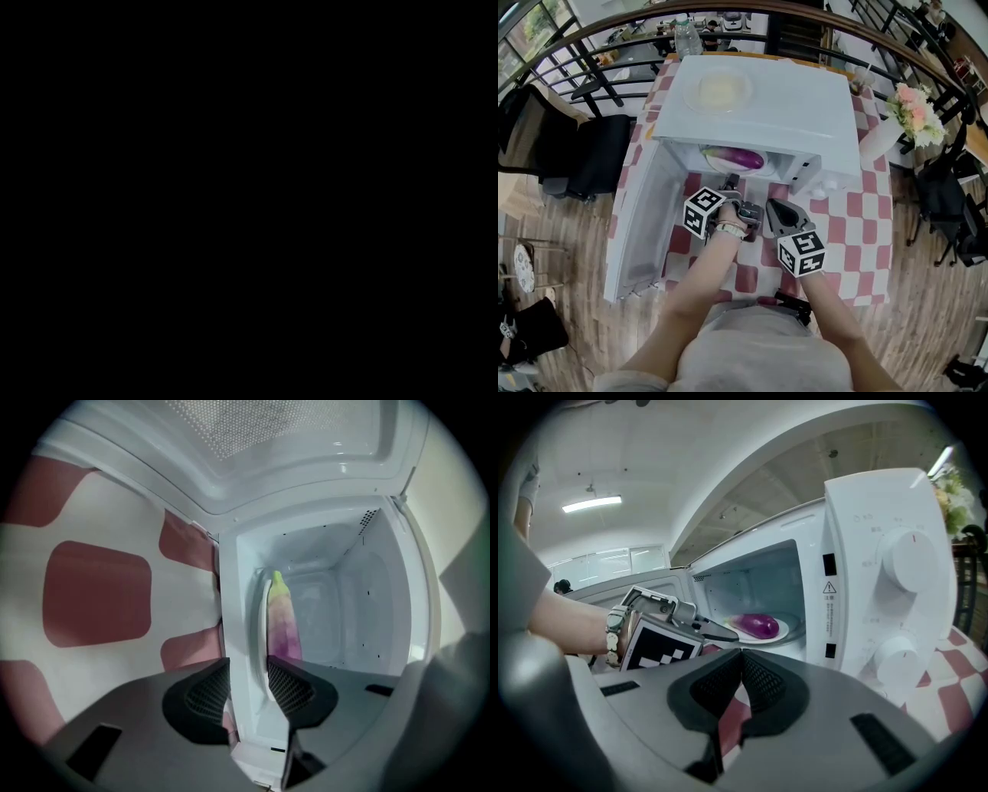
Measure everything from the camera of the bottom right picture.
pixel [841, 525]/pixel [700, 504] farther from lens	pixel [700, 504]
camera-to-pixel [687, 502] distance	168.8 cm
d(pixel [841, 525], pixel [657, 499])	354.5 cm
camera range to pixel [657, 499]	189.2 cm
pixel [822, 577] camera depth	10.7 cm
